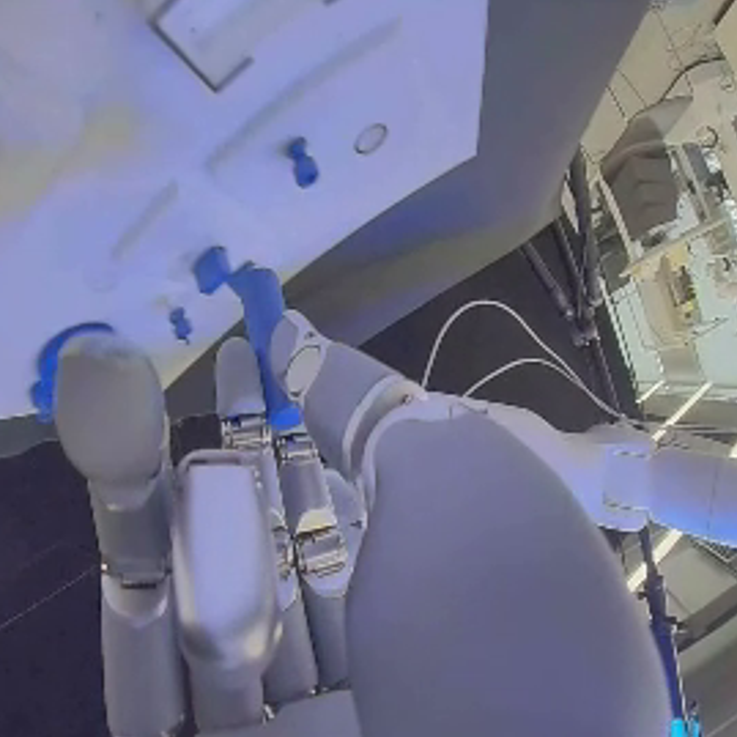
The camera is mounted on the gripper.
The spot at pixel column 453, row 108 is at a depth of 24 centimetres.
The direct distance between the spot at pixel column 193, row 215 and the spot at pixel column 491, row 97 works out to 22 centimetres.
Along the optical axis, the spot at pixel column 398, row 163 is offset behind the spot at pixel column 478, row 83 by 4 centimetres.
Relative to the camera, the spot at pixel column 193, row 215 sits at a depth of 20 centimetres.
